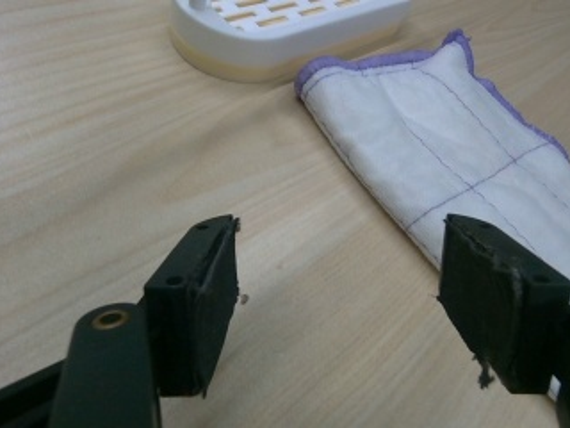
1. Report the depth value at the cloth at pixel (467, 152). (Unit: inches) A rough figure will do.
7
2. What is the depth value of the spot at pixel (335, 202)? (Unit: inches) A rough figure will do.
7
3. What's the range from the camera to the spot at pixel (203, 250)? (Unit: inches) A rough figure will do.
3
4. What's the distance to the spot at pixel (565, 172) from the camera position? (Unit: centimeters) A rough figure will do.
21
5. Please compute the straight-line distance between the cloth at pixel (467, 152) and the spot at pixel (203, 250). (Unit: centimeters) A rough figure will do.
16
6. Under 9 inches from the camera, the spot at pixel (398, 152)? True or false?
True.
